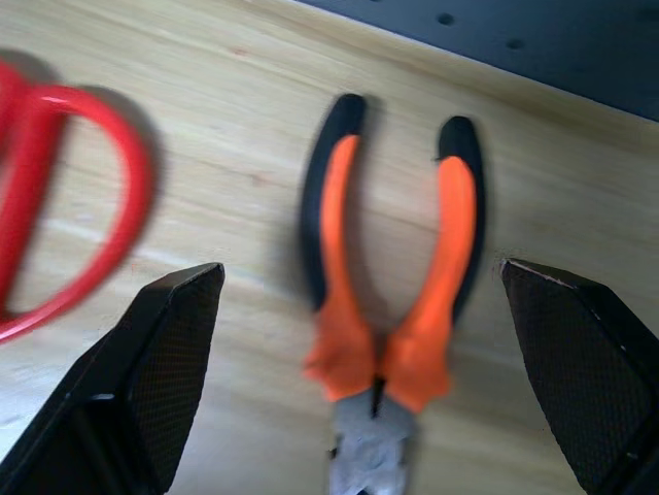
The z-distance from the camera to the point at (143, 101) is 129 mm.
The distance between the camera and the point at (150, 476) comes out to 65 mm.
The image puts the point at (600, 365) at a depth of 67 mm.
